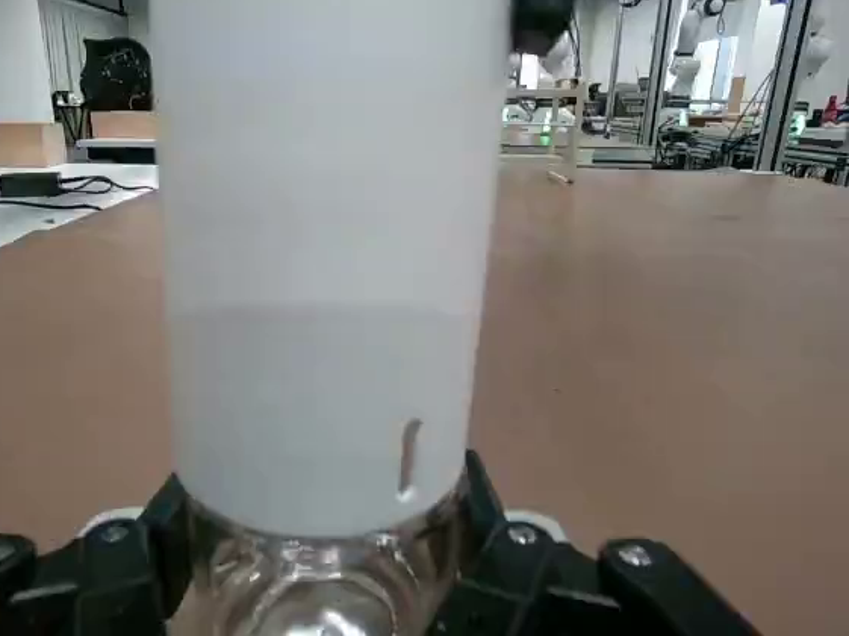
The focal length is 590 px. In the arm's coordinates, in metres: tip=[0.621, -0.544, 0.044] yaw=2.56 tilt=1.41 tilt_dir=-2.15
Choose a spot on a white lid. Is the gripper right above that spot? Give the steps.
White lid: at (327, 212)
Spot straight below the gripper: (339, 607)
Offset right in the picture ≈ 0.003 m
Offset up in the picture ≈ -0.047 m, ignoring height (the point only appears above the landing spot because of the viewpoint)
Picture right, in the arm's axes = (cos(yaw), sin(yaw)) = (cos(2.56), sin(2.56)) = (-0.836, 0.549)
Picture up, in the arm's axes = (-sin(yaw), cos(yaw)) = (-0.549, -0.836)
Move = offset right × picture right + offset up × picture up = 0.003 × (-0.836, 0.549) + (-0.047) × (-0.549, -0.836) = (0.023, 0.041) m
Goal = tip + move = (0.621, -0.544) + (0.023, 0.041) = (0.644, -0.503) m
Distance to move = √(0.023² + 0.041²) = 0.047 m
Lined up (within 0.02 m)? 0.047 ≥ 0.02, so no
